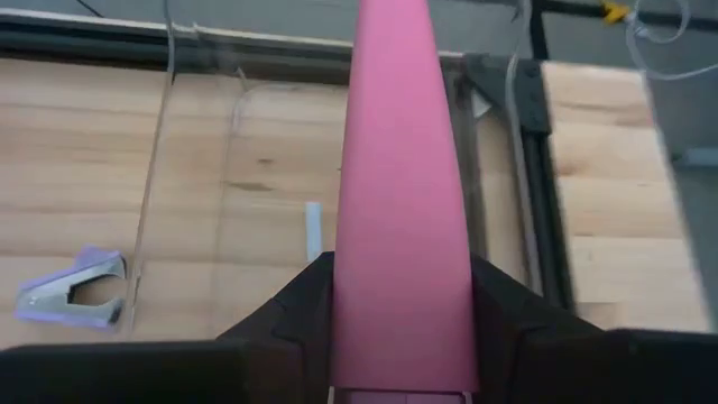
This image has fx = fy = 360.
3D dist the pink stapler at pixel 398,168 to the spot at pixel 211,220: 6.7 in.
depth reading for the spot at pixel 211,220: 9.1 in.
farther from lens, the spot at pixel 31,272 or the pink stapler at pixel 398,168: The spot at pixel 31,272.
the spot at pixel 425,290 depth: 3.3 in.
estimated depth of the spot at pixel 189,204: 9.2 in.
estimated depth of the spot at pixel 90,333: 8.1 in.
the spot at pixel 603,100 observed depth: 11.9 in.
